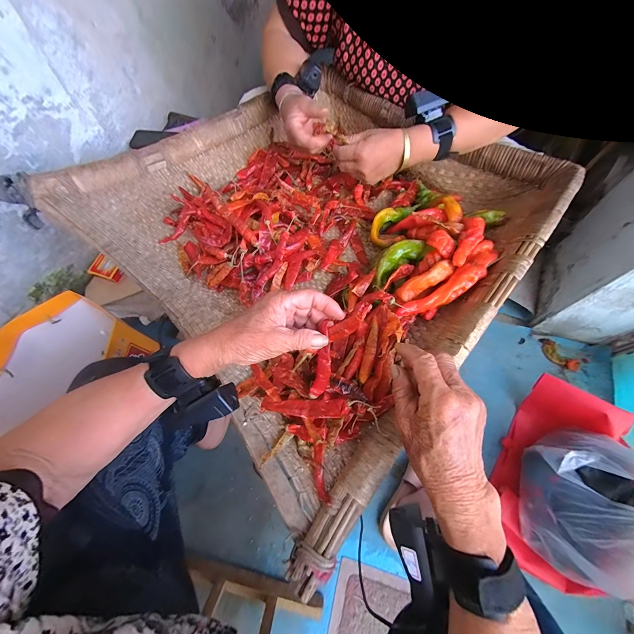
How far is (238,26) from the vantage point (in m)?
0.943

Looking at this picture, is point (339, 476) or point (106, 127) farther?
point (106, 127)

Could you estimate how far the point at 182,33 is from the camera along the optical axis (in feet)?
2.487

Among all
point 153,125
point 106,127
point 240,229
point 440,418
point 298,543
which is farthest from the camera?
point 153,125

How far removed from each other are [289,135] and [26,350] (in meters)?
0.656

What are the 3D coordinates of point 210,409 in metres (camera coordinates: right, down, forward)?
(-0.108, 0.094, 0.276)

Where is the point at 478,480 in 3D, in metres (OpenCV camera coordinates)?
(0.131, 0.133, 0.222)

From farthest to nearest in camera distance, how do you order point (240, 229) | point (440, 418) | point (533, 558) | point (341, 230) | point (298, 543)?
point (533, 558)
point (341, 230)
point (240, 229)
point (298, 543)
point (440, 418)

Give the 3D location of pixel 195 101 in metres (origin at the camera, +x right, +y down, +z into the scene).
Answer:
(-0.401, -0.715, 0.901)

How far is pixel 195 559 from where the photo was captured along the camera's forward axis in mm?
591

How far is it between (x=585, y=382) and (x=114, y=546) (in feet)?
3.617

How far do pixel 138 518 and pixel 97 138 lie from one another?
77.9 centimetres

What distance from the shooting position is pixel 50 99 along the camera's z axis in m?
0.521

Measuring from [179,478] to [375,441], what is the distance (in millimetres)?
578

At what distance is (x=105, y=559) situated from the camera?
0.944ft

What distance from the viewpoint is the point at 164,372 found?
0.832 ft

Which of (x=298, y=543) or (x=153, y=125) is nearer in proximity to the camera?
(x=298, y=543)

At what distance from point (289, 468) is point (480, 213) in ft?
1.562

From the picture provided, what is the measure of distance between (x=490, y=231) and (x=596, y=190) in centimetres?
57.8

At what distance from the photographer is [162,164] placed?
0.477 metres

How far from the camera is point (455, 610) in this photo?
0.207 m

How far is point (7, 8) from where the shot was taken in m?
0.418
